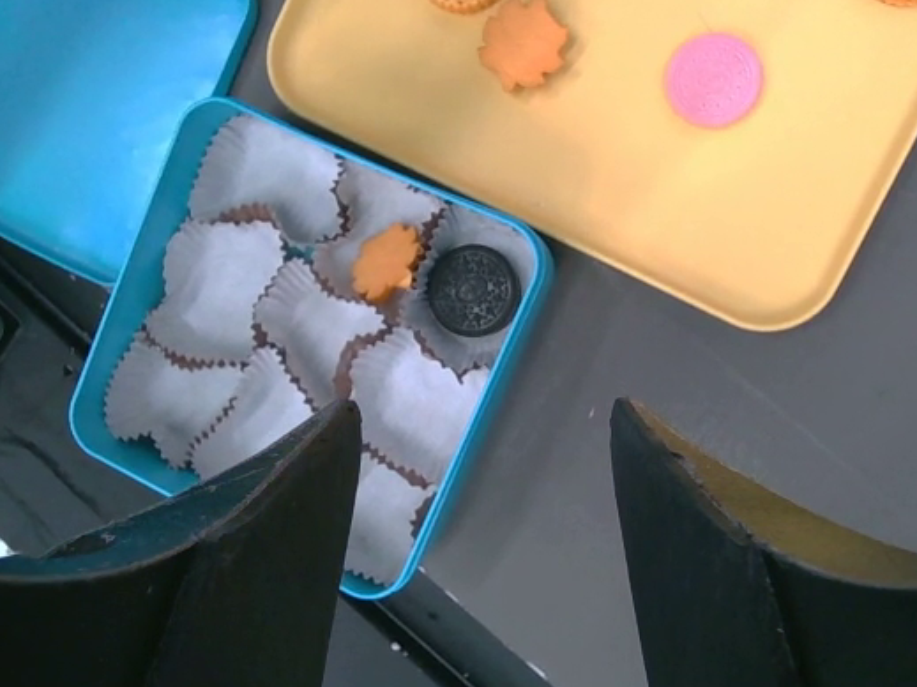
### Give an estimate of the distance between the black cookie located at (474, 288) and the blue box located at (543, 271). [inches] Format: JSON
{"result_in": 1.7}

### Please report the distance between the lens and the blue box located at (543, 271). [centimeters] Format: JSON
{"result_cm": 30.7}

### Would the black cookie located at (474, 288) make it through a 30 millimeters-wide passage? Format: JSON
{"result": false}

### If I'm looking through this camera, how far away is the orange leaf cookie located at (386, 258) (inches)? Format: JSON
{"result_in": 13.2}

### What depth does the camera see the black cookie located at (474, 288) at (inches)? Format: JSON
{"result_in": 13.2}

